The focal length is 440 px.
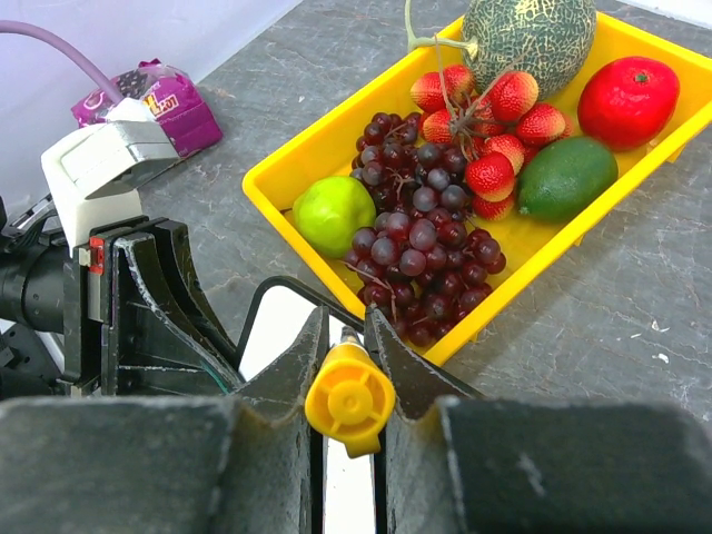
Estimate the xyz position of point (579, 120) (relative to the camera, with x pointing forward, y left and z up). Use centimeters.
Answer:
(40.8, -21.3, 13.9)

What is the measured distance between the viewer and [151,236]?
24.1 cm

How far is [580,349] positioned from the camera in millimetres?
342

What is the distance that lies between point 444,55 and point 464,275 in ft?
0.784

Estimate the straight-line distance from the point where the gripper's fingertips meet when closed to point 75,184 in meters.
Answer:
0.164

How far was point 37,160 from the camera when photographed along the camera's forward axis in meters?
0.568

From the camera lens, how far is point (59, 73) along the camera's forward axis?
20.85 inches

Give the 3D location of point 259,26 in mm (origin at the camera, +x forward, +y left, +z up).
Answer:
(665, 145, 372)

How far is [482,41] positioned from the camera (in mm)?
391

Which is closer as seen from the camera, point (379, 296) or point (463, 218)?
point (379, 296)

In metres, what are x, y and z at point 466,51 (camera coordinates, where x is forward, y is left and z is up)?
(0.417, -0.109, 0.208)

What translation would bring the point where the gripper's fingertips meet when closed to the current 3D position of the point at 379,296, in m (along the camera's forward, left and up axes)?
(0.189, -0.022, -0.004)

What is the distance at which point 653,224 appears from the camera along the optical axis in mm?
376

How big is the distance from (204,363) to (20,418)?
0.773 ft

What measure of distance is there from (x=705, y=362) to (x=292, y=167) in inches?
14.85

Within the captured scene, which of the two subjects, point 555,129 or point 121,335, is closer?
point 121,335

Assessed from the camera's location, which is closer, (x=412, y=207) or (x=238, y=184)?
(x=412, y=207)

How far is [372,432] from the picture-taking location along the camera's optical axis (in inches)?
2.98

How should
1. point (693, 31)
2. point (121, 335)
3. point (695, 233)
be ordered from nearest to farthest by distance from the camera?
point (121, 335), point (695, 233), point (693, 31)

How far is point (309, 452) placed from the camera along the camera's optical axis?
7.4cm

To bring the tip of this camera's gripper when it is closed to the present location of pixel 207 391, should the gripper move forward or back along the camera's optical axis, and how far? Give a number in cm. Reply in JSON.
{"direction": "forward", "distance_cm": 11.4}

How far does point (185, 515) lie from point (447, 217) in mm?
341

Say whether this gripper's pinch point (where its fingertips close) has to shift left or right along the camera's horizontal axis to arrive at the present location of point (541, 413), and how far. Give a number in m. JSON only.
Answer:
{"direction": "right", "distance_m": 0.017}

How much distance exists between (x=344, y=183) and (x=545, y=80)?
0.206 m

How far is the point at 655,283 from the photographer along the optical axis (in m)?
0.354

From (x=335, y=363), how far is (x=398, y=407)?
0.014 metres

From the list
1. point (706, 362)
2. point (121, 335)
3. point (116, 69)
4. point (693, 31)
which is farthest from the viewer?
point (116, 69)
